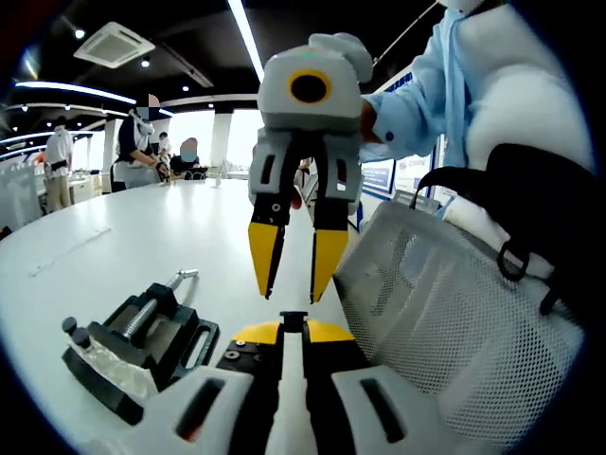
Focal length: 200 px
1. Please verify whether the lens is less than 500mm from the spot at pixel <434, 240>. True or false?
True
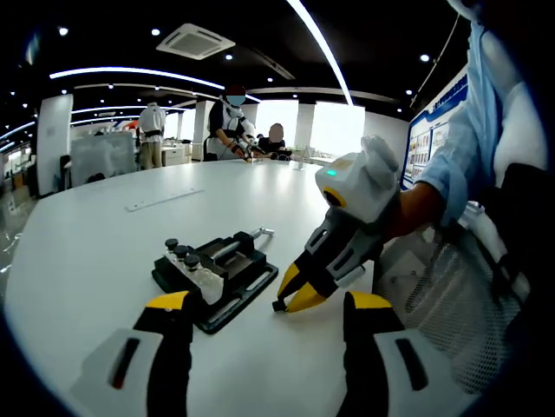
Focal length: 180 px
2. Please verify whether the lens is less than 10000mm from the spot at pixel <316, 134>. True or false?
True
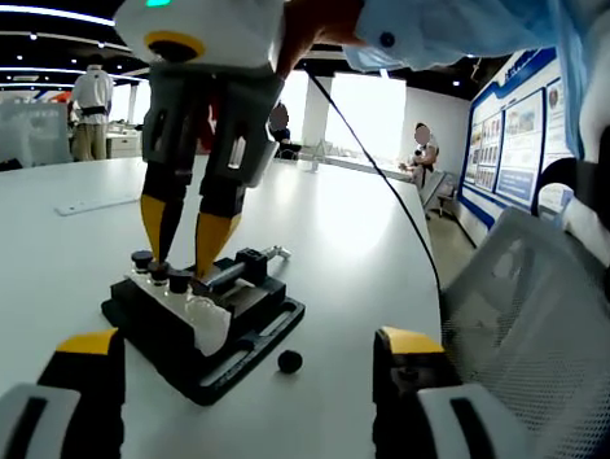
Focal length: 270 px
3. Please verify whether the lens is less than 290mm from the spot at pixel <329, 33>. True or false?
True
